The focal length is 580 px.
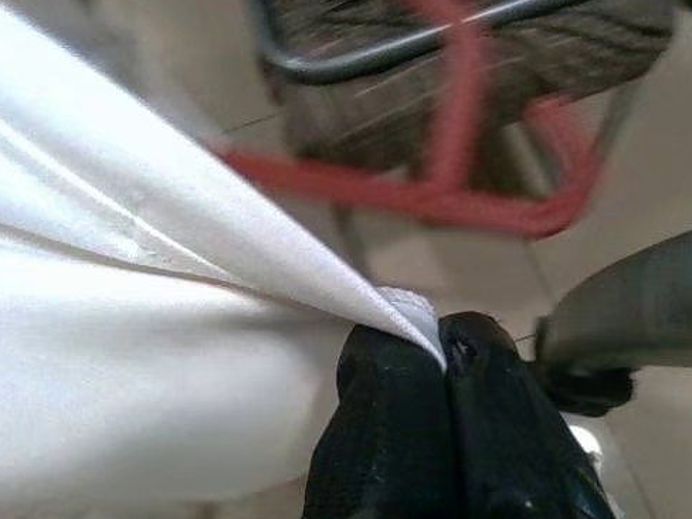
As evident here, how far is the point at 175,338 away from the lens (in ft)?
0.319

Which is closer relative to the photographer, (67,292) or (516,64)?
(67,292)

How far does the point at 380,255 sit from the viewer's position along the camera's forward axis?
898 millimetres

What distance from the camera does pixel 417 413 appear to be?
0.067 meters

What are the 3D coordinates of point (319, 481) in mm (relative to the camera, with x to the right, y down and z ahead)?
(-3, 25, 64)

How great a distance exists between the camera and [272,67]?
578 mm

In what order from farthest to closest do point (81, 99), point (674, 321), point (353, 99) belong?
point (353, 99), point (674, 321), point (81, 99)

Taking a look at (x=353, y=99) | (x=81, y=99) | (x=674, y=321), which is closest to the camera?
(x=81, y=99)

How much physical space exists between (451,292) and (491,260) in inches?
3.19

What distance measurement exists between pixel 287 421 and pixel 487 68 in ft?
1.770

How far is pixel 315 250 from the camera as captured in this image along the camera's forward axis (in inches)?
3.13

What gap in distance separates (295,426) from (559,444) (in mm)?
57

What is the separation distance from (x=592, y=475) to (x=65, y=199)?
8.3 centimetres

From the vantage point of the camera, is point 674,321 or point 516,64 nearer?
point 674,321

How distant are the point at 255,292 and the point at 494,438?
42mm

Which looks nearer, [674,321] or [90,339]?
[90,339]

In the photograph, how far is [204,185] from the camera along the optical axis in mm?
80

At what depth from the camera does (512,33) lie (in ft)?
1.884

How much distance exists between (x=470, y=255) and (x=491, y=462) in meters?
0.839

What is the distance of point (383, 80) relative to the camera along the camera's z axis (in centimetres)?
57.2

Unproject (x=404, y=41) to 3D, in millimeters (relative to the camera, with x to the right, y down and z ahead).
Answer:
(58, -212, 564)

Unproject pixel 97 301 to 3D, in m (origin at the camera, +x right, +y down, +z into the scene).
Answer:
(-0.040, 0.007, 0.095)

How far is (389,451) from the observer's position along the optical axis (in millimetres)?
61
